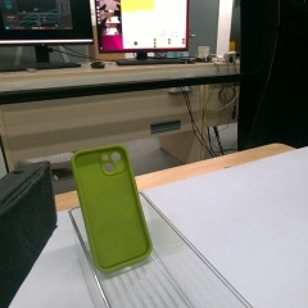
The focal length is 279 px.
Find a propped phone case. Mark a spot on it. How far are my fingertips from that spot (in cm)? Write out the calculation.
Where the fingertips would meet: at (180, 171), depth ≈ 11.4 cm
Propped phone case: at (112, 207), depth ≈ 36.0 cm
Forward = object depth - fingertip depth = 36.0 - 11.4 = 24.6 cm
Right of the fingertips ≈ -6.8 cm
Down from the fingertips ≈ 6.2 cm
Straight-line distance = √(forward² + right² + down²) = √(24.6² + (-6.8)² + 6.2²) = 26.3 cm
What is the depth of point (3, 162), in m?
1.36
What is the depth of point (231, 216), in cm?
45.3
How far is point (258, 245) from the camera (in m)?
0.39
